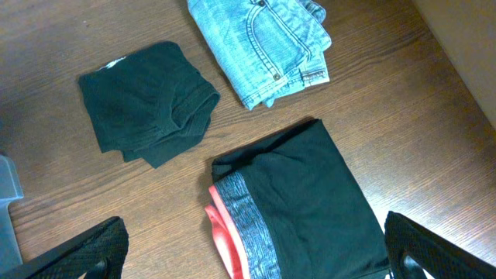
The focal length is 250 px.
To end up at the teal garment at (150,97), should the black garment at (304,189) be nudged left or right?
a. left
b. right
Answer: a
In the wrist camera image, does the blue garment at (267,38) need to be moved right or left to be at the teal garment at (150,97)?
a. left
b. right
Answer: a
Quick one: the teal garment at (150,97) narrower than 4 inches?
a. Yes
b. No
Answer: b
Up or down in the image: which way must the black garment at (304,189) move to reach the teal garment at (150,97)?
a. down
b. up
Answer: b
